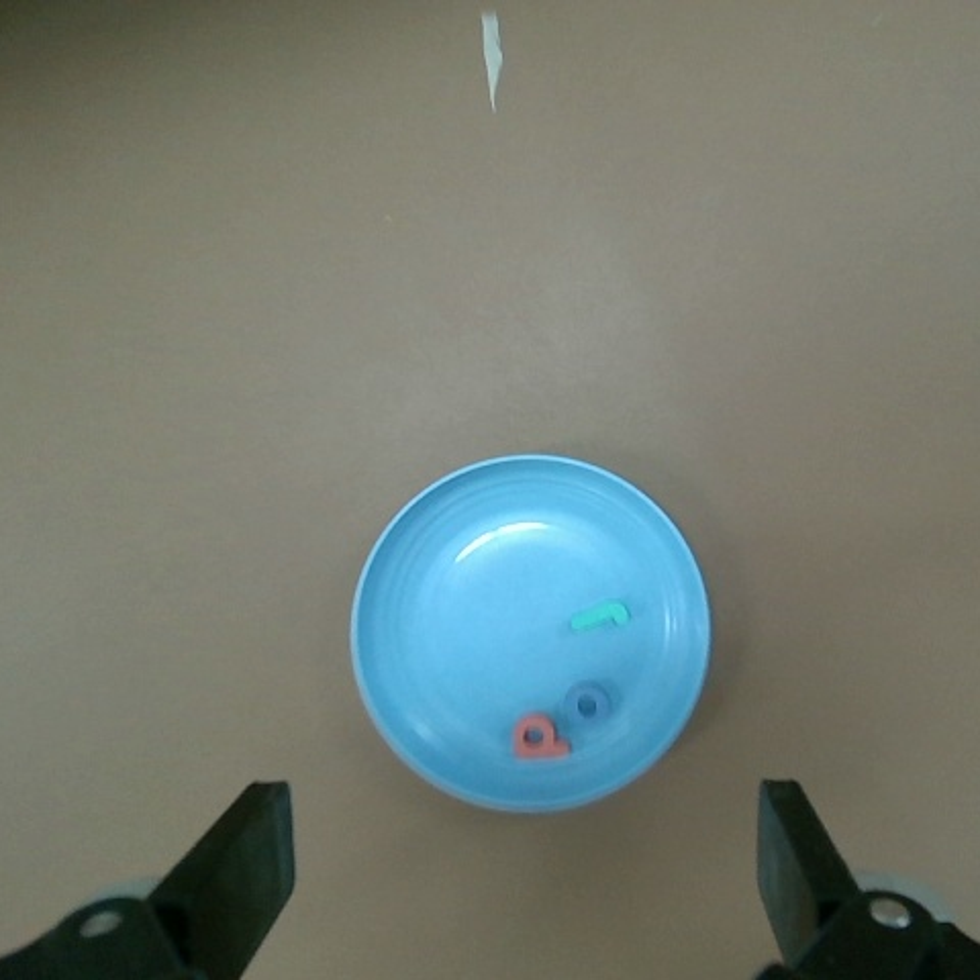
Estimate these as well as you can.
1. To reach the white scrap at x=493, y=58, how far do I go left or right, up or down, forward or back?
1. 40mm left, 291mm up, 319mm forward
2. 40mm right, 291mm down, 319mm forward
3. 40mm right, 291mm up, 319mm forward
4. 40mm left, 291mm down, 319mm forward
1.
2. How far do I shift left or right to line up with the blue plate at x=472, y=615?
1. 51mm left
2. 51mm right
1.
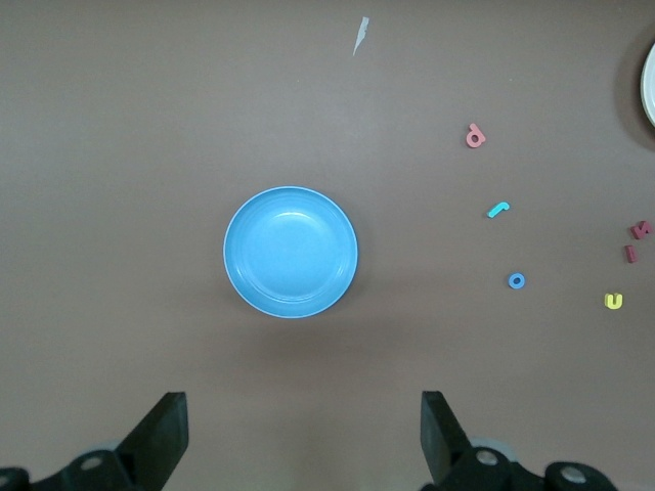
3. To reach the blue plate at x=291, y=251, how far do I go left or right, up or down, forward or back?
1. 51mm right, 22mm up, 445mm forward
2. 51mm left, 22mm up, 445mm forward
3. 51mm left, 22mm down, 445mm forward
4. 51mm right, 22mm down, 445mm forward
2.
